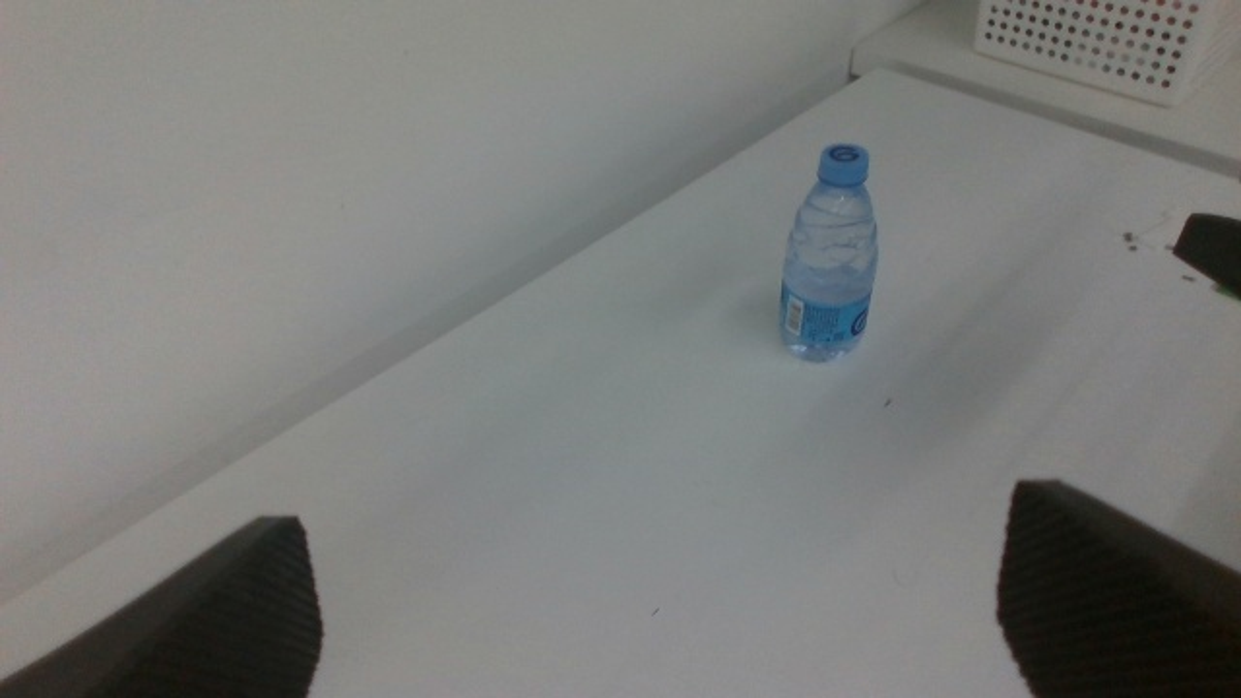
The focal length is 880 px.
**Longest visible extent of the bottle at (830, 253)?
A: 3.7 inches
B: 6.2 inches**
B

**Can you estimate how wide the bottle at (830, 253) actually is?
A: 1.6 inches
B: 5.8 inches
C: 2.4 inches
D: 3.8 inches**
C

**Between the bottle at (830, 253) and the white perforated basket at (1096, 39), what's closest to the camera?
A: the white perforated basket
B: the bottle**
B

